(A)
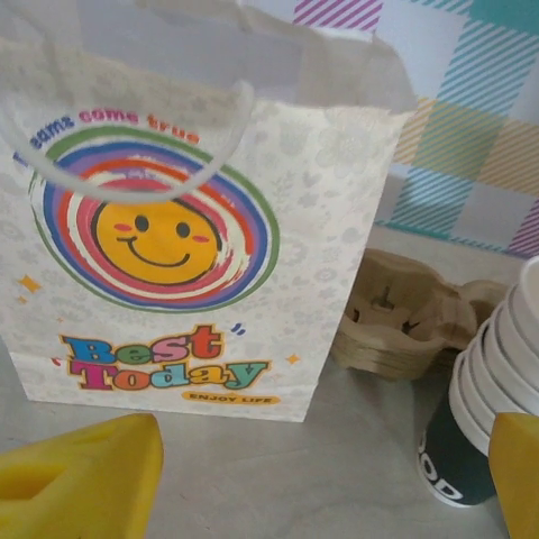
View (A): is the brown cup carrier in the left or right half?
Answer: right
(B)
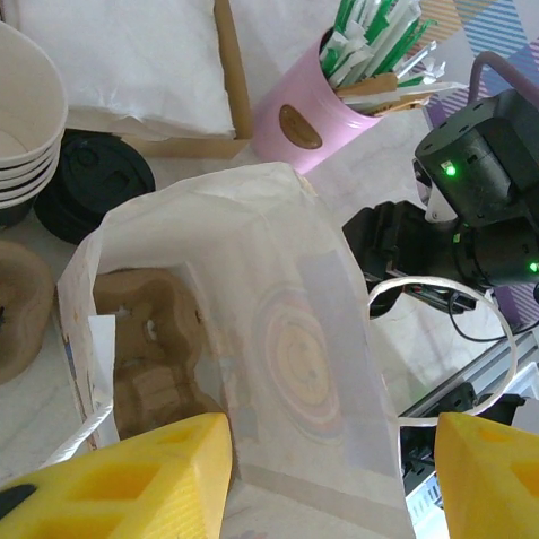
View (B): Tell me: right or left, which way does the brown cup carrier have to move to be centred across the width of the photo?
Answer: right
